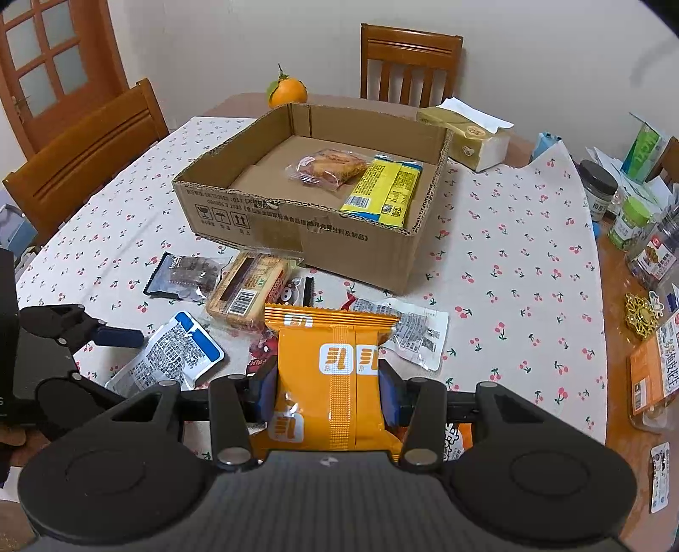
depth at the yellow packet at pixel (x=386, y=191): 13 inches
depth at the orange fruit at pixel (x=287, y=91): 20 inches
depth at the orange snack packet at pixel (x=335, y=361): 5 inches
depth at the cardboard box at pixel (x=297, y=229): 11 inches
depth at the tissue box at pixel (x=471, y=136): 15 inches
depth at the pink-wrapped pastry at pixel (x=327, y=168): 14 inches
